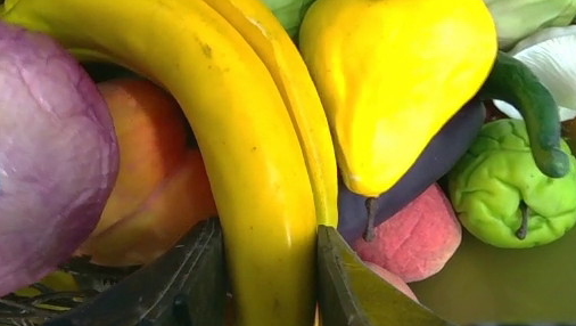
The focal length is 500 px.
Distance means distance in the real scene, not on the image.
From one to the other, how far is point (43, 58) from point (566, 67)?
0.762 ft

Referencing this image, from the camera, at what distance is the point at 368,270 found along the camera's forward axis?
0.100 m

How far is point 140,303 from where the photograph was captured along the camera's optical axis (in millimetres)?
84

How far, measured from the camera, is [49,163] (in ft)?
0.414

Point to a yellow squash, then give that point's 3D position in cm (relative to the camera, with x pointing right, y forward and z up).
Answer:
[395, 70], at (3.8, 17.6, 3.3)

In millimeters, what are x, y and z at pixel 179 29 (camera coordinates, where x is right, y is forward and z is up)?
(-30, 136, 37)

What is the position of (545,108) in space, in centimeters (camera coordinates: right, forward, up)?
(10.0, 19.1, 2.1)

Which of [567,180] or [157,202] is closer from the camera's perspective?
[157,202]

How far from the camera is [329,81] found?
0.615ft

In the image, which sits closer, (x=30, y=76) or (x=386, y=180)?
(x=30, y=76)

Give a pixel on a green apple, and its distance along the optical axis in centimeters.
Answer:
(520, 189), 24.0 centimeters

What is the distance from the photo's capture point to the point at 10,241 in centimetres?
12.2

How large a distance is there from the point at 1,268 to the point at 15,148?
3.0 cm

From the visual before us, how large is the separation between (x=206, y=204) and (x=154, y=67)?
2.01 inches

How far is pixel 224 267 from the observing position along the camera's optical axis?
0.464 feet

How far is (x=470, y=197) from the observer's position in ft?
0.827

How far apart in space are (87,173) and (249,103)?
48 mm

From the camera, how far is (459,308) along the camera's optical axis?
0.266 metres

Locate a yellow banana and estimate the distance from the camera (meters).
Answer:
(253, 161), 0.137 meters

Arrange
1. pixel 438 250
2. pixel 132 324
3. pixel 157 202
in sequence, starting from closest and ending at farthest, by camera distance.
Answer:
pixel 132 324
pixel 157 202
pixel 438 250
